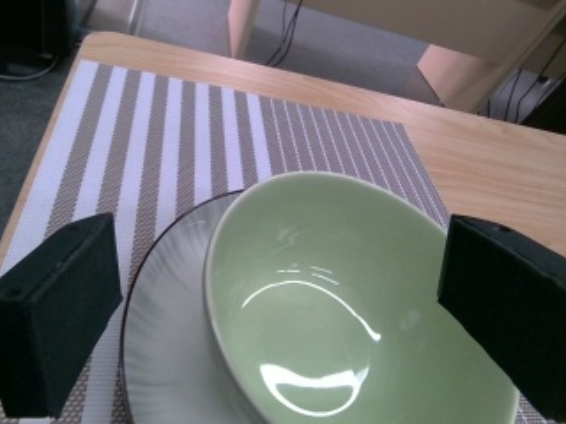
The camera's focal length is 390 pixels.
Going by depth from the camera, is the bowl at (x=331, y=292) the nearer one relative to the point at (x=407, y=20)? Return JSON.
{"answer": true}

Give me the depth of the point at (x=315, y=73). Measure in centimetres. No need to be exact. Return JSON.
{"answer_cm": 187}

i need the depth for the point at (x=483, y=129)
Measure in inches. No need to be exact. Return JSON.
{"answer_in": 18}

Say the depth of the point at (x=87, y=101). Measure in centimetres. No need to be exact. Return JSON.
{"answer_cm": 26}

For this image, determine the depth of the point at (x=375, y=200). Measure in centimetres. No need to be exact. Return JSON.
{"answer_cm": 19}

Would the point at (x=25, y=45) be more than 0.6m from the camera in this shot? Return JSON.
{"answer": true}

